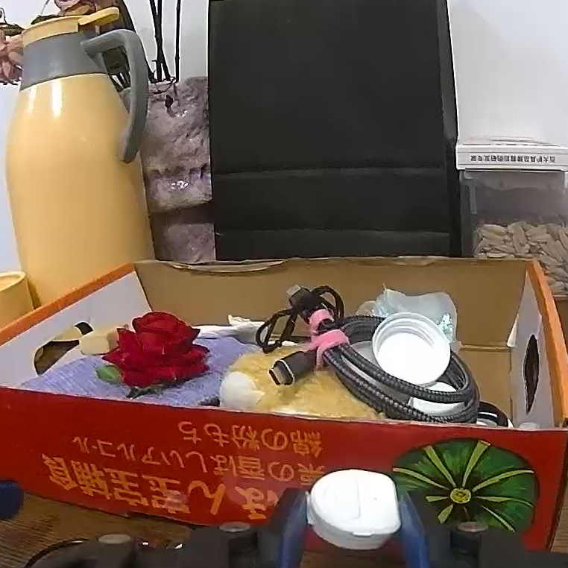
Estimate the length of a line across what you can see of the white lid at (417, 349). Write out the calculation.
True span: about 4.3 cm
Edges: (376, 329), (448, 365)
Span in the image = sqrt((448 - 376)^2 + (365 - 329)^2) = 80 px
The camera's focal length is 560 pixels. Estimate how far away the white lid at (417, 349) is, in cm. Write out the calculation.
Depth = focal length * true span / span in the image = 560 * 4.3 / 80 = 30.1 cm
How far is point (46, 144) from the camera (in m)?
0.42
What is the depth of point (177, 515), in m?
0.24
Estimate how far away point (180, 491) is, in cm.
23.0
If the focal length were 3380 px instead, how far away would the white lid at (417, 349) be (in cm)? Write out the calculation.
Depth = focal length * true span / span in the image = 3380 * 4.3 / 80 = 181.7 cm
